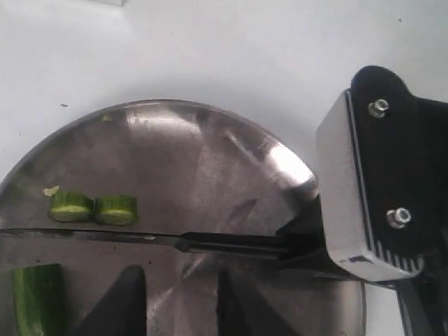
Query: Distance from the jaw tips to the plate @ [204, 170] along the approach axis (centimetres)? A rough figure will do.
Result: about 19 centimeters
Query: If the gripper were to line up with the plate, would it shift left or right?
Result: right
